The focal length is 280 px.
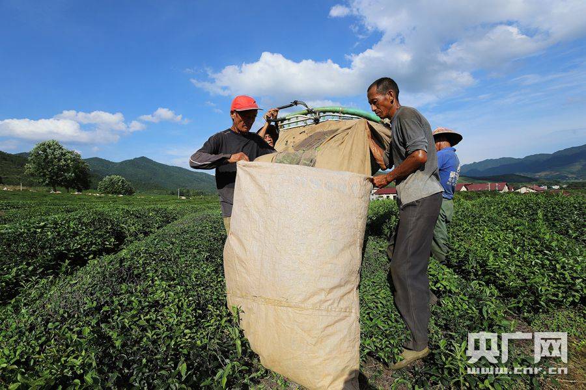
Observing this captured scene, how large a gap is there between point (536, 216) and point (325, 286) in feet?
21.3

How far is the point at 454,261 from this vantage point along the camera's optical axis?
12.5ft

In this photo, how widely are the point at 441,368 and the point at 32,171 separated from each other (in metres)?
64.9

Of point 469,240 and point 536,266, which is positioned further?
point 469,240

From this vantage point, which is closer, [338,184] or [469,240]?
[338,184]

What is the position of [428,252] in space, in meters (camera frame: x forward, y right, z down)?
(2.18, 1.05, 0.45)

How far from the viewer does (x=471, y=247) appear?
376 cm

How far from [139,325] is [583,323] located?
13.4ft

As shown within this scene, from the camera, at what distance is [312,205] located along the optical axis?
5.76ft

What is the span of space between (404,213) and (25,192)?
3454cm

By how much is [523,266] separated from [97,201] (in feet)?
82.3

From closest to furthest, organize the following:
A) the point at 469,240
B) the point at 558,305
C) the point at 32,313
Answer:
the point at 32,313 < the point at 558,305 < the point at 469,240

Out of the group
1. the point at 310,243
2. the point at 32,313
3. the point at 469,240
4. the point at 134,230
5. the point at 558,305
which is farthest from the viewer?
the point at 134,230

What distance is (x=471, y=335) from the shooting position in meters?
2.10

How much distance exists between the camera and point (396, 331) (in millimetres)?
2303

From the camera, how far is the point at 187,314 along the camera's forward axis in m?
2.14

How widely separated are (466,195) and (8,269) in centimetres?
2652

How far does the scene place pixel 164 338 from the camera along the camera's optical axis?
1.88 metres

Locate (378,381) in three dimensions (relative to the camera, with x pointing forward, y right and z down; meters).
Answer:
(1.96, 0.60, 1.32)

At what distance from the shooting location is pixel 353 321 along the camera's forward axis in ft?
5.73

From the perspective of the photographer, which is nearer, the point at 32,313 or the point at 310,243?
the point at 310,243

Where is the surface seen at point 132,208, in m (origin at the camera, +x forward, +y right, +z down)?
(9.48, -5.44, 0.47)

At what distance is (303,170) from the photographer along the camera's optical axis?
1.83 m
